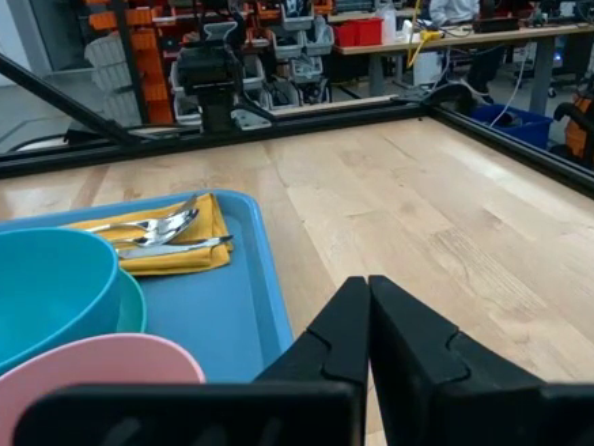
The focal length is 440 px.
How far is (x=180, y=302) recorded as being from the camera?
35.9cm

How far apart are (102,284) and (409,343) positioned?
10.53 inches

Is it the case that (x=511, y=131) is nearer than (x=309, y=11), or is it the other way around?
(x=309, y=11)

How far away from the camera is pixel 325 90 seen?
2348 millimetres

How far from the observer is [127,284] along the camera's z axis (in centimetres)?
33.0

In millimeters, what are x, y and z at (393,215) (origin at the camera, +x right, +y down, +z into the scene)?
(101, -8, 456)

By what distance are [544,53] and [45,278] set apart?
324.9 centimetres

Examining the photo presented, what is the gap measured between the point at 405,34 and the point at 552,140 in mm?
1264

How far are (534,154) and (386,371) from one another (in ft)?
1.771

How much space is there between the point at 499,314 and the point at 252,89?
2.158 metres

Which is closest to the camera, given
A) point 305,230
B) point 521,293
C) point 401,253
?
point 521,293

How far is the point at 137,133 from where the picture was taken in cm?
75.5

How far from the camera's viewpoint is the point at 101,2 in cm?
232.2

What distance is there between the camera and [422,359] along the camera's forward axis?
64 mm

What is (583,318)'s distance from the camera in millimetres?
298

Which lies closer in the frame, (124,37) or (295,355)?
(295,355)

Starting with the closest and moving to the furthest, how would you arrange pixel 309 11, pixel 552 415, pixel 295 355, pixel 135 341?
pixel 552 415 < pixel 295 355 < pixel 135 341 < pixel 309 11

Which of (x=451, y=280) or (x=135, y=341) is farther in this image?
(x=451, y=280)

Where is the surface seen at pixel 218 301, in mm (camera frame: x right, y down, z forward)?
(-62, 62, 356)

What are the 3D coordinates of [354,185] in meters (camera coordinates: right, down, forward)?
(0.070, -0.045, 0.531)

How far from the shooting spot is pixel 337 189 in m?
0.523

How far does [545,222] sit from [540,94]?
2.984 m

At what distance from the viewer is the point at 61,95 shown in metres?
0.642
